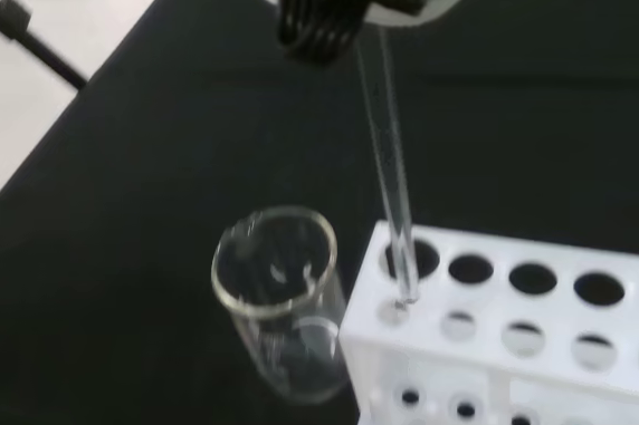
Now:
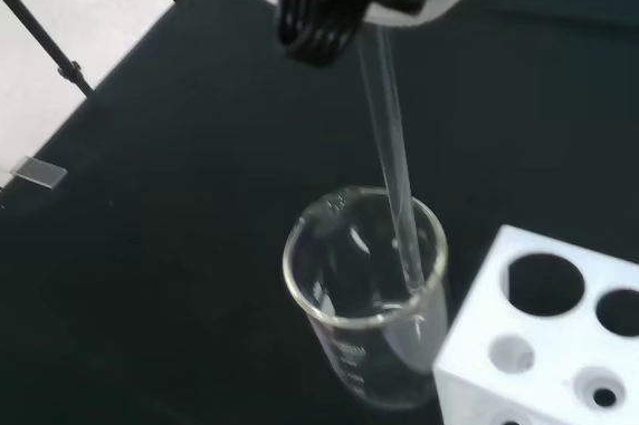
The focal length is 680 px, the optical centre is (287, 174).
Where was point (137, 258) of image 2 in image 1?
[72, 315]
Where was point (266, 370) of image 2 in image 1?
[202, 390]
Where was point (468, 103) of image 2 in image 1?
[347, 149]
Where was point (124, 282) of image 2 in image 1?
[62, 339]
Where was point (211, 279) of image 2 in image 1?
[144, 322]
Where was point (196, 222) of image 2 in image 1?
[123, 277]
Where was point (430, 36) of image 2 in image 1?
[310, 100]
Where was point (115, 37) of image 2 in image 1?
[9, 143]
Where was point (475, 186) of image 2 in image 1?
[360, 213]
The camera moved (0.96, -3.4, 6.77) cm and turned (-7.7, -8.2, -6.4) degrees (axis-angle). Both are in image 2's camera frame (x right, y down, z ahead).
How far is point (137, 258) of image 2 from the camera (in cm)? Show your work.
Match in image 1: (72, 315)
Lens distortion: small
Without the rotation = (72, 315) rotated by (7.7, 8.2, 6.4) degrees = (169, 200)
Shift in y = 200 − 258 = -58 px
Pixels from centre = 200 − 174 = 26 px
Depth = (focal length × move down − pixels from centre × move ahead) ÷ shift = (680 × (-3.4) − 26 × 6.77) ÷ (-58) = (-2312 − 176.02) ÷ (-58) = -2488.02 ÷ (-58) = 42.9 cm
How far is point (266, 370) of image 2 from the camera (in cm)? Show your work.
Match in image 1: (202, 390)
Lens distortion: small
Without the rotation = (202, 390) rotated by (7.7, 8.2, 6.4) degrees = (283, 287)
Shift in y = 287 − 370 = -83 px
Pixels from centre = 287 − 174 = 113 px
Depth = (focal length × move down − pixels from centre × move ahead) ÷ shift = (680 × (-3.4) − 113 × 6.77) ÷ (-83) = (-2312 − 765.01) ÷ (-83) = -3077.01 ÷ (-83) = 37.1 cm
